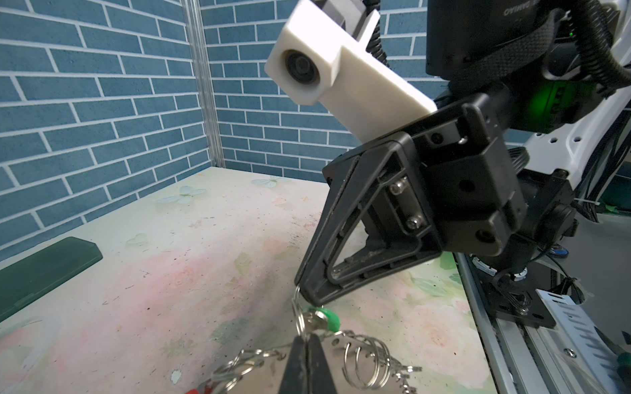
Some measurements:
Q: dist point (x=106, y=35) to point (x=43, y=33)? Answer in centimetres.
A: about 10.7 cm
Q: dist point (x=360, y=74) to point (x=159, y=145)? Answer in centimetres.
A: about 69.2 cm
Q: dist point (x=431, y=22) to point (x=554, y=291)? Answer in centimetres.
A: about 40.9 cm
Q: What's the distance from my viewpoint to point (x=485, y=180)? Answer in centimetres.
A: about 9.8 cm
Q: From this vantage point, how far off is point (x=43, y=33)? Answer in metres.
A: about 0.393 m
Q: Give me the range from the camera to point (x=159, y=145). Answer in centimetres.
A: about 62.2 cm
